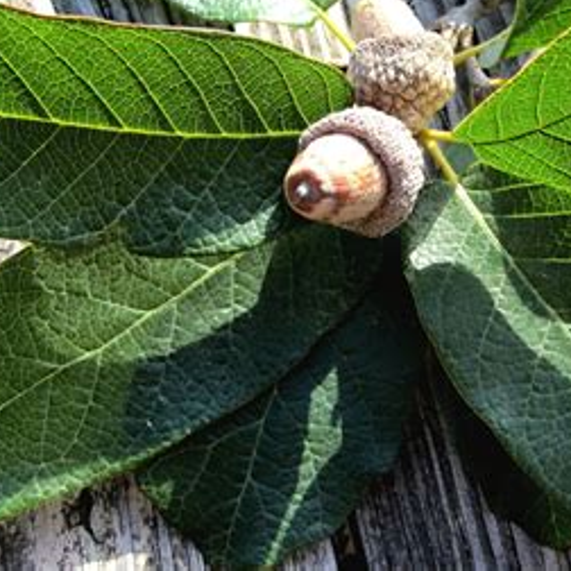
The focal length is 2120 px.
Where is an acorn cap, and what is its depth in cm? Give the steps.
Position in the image: (386, 155)
Endpoints: (350, 107), (406, 218)
Span in the image = √((406 − 350)² + (218 − 107)²) = 124 px
True span ≈ 1.7 cm
Depth = focal length × true span / span in the image = 2120 × 1.7 / 124 = 29.1 cm
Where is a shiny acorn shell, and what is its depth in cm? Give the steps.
Position in the image: (356, 173)
Endpoints: (284, 180), (424, 166)
Span in the image = √((424 − 284)² + (180 − 166)²) = 141 px
True span ≈ 1.9 cm
Depth = focal length × true span / span in the image = 2120 × 1.9 / 141 = 28.6 cm
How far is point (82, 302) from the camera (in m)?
0.29
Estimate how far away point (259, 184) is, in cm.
28.8
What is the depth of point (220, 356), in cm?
29.5
